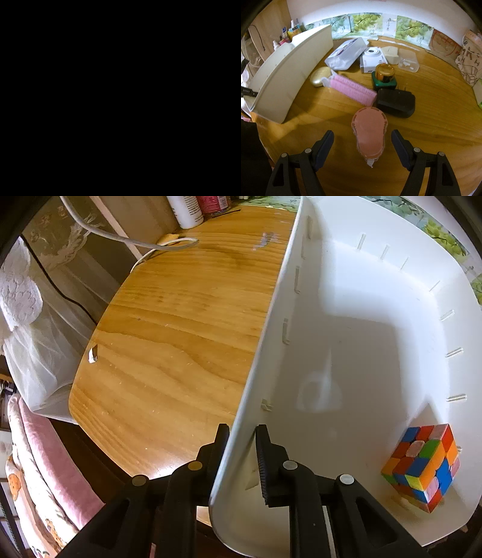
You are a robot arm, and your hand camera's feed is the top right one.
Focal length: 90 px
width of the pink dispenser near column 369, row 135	3.8 cm
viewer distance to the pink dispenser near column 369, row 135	11.1 cm
